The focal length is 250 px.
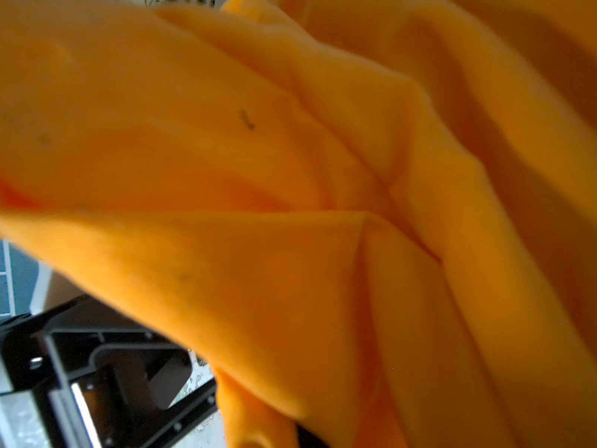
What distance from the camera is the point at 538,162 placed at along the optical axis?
6.7 cm

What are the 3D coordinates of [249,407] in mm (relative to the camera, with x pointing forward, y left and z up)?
(71, 15, -50)

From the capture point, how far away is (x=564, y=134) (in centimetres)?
6.5

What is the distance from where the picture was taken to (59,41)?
0.053 metres

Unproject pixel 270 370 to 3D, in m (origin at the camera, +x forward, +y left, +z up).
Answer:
(0.070, 0.008, -0.039)

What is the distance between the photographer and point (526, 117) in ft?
0.221

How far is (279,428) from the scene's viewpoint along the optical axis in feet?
0.213

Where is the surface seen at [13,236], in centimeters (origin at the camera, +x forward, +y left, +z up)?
(4.8, 5.9, -0.2)

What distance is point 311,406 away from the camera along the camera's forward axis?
69 mm

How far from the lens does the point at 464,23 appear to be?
0.236 ft

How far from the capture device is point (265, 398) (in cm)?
7.0

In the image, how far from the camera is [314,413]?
2.71 inches
